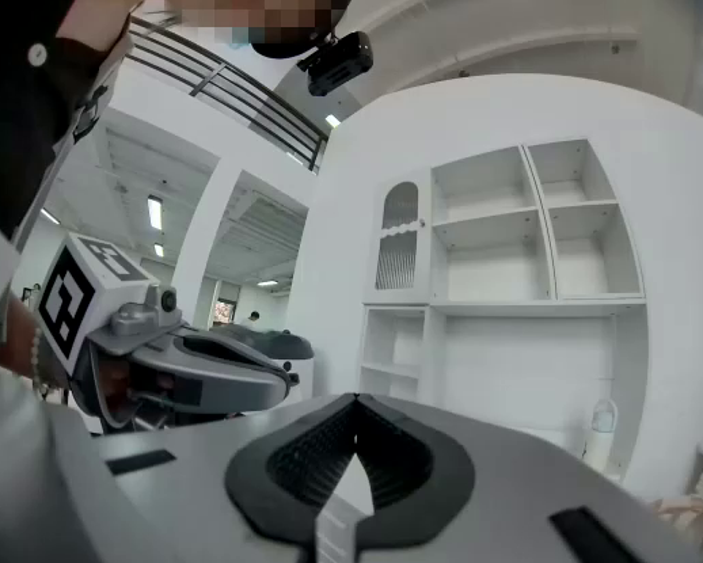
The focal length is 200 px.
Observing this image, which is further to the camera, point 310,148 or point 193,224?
point 310,148

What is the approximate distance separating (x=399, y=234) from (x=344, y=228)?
34.49 inches

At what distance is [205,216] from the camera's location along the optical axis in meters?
1.400

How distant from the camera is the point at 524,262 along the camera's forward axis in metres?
0.715

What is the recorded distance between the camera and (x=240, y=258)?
442.4 cm

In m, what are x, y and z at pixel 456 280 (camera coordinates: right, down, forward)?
(0.491, -0.012, 0.891)

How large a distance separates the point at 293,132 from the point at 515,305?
3.082 m

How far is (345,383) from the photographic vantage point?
1.191 m

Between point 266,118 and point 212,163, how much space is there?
1045 millimetres

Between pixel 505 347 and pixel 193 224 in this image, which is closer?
pixel 505 347

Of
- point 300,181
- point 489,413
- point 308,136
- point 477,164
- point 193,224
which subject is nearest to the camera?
point 489,413

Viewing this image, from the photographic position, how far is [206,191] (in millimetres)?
1408

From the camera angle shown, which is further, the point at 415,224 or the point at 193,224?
the point at 193,224

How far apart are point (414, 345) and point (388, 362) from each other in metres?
0.159

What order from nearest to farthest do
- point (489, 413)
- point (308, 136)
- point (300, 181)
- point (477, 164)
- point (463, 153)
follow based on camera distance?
point (489, 413)
point (477, 164)
point (463, 153)
point (300, 181)
point (308, 136)

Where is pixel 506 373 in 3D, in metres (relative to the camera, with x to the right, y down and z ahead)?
(0.623, 0.361, 0.648)

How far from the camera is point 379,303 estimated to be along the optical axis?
2.727 feet

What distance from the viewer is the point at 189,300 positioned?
1.265 meters

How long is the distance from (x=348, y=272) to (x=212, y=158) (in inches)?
61.98

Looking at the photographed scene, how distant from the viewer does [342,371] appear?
4.056 feet

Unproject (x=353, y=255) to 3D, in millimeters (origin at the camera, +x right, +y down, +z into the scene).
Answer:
(14, -189, 1491)

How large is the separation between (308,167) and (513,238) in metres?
2.500

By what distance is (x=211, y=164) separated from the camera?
1557mm
